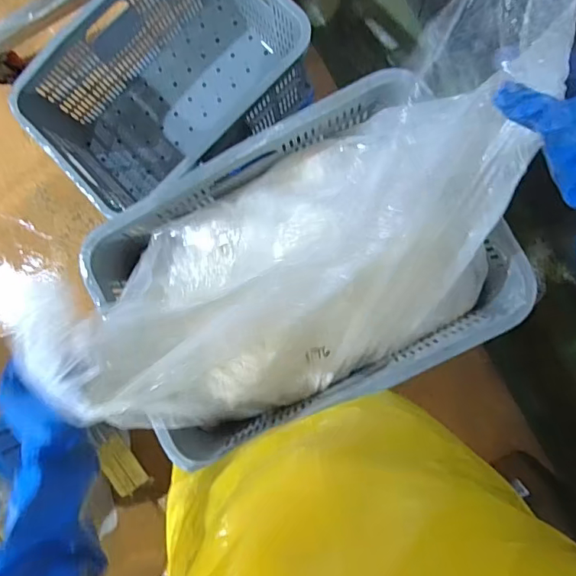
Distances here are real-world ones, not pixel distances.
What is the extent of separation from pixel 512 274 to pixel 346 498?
0.439 metres

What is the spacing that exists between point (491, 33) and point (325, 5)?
121.1cm

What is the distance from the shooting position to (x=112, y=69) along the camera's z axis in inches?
44.42

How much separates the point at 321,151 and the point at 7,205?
124.4 centimetres

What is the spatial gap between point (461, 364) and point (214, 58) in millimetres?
1084

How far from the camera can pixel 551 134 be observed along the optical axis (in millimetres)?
457

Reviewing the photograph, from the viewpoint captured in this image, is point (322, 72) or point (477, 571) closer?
point (477, 571)

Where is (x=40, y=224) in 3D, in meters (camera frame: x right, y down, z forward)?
(-0.796, -0.202, 1.524)

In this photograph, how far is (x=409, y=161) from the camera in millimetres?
539

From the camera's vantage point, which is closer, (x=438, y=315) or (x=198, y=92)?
(x=438, y=315)

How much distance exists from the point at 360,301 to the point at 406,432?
0.202m

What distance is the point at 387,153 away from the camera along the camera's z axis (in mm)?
539

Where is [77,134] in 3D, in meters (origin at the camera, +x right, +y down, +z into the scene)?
(-0.517, -0.376, 1.164)

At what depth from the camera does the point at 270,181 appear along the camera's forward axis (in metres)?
0.723

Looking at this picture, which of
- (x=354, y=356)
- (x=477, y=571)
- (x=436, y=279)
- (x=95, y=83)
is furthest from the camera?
(x=95, y=83)

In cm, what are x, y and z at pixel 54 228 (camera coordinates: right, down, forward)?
(-74.5, -18.9, 151.8)

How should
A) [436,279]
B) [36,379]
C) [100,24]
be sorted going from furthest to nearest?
[100,24] > [436,279] > [36,379]

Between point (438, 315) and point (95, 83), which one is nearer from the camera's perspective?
point (438, 315)

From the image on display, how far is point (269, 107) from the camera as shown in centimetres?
104.3

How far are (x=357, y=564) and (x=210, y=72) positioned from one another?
121.7 centimetres

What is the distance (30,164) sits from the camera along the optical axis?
4.992 ft

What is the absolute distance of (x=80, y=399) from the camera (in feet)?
1.576

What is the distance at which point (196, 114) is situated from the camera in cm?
120.9
